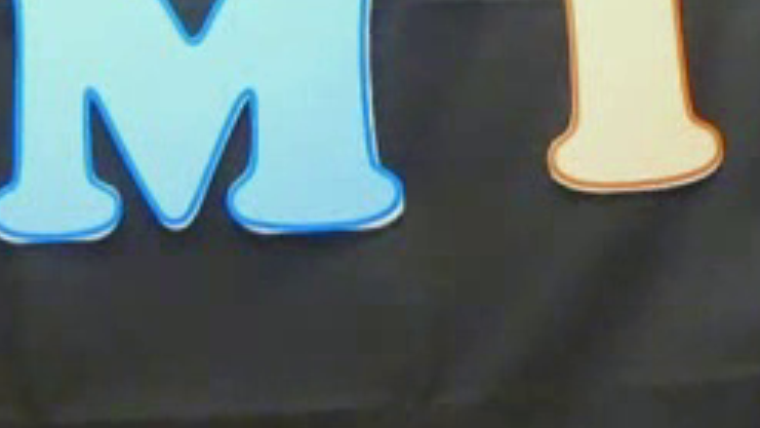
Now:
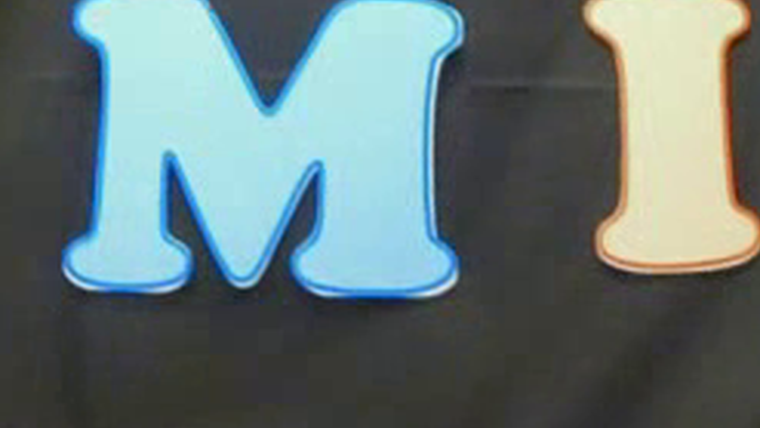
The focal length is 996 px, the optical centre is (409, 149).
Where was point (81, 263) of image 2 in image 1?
[5, 214]
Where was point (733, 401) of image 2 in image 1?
[700, 326]
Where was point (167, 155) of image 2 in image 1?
[89, 93]
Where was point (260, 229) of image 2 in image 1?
[191, 166]
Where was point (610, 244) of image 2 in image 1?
[563, 164]
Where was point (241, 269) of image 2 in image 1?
[174, 210]
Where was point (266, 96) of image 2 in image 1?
[190, 25]
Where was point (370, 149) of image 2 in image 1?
[304, 74]
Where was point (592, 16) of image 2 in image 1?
out of view
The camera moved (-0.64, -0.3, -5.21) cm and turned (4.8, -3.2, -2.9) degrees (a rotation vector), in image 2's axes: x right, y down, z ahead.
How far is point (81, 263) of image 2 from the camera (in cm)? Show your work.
In image 1: (5, 214)
Lens distortion: too large to triangulate
Estimated depth: about 84.3 cm
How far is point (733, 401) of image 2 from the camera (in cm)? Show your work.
In image 1: (700, 326)
Lens distortion: too large to triangulate
Estimated depth: about 86.1 cm
